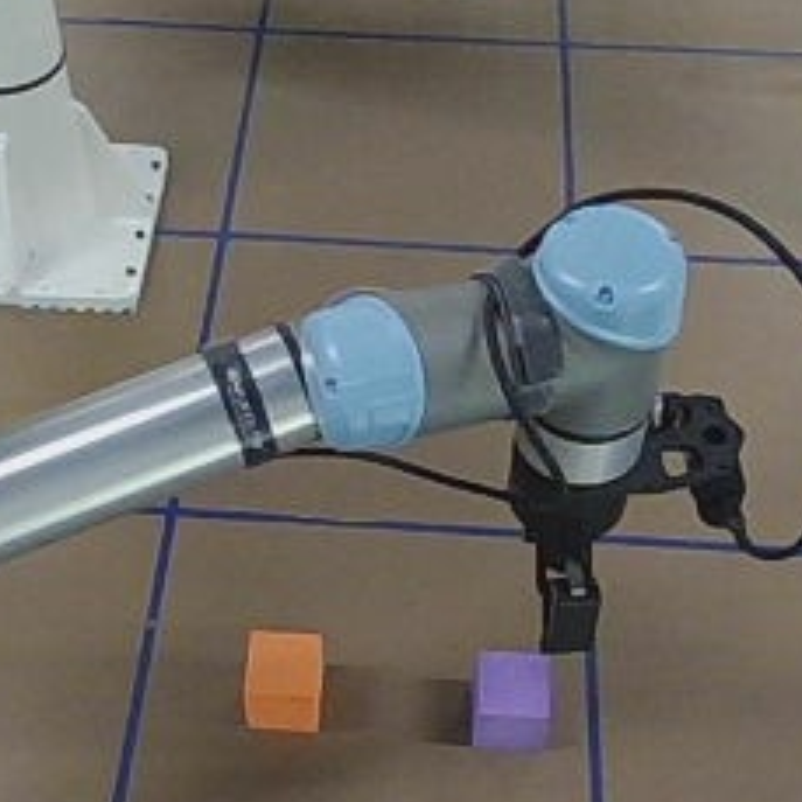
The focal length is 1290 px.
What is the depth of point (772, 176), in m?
1.54
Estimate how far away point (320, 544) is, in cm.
122.8
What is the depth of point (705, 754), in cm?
110.4
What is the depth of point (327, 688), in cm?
113.2
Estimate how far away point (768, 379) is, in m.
1.35
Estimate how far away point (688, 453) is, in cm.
76.7
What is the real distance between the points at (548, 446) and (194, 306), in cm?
77.2
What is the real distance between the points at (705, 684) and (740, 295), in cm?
51.0
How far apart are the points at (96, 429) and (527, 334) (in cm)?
25.9
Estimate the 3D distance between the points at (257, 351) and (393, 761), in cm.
46.0
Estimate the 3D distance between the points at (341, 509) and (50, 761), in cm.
36.6
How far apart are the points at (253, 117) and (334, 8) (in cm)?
25.7
